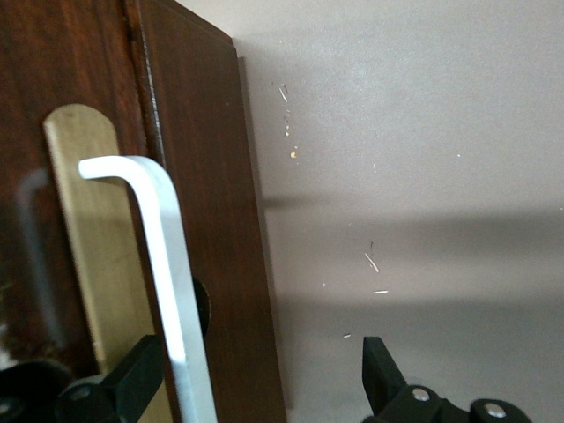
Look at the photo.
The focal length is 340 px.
What's the range from the camera to the spot at pixel (521, 394)?
9.3 inches
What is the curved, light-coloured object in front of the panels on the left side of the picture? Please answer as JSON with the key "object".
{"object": "handle"}
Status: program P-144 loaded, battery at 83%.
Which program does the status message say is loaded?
The loaded program is P-144.
Say how far the spot at pixel (523, 287) is from the white bar located at (168, 263).
8.9 inches
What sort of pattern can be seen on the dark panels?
They have a streaky wood-grain pattern.
Find the depth of the spot at pixel (116, 278).
5.3 inches
More than 2 inches between the camera and the white bar located at (168, 263)?
yes
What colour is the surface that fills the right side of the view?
It is a pale grey.
